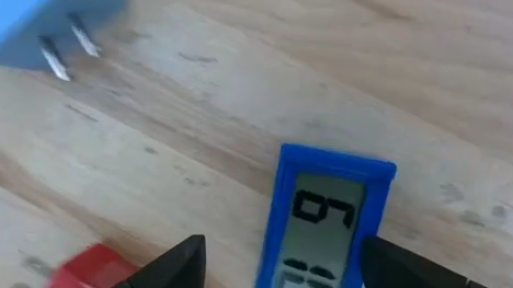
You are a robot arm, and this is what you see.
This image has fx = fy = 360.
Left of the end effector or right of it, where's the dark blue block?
Right
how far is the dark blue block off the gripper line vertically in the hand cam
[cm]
0.2 cm down
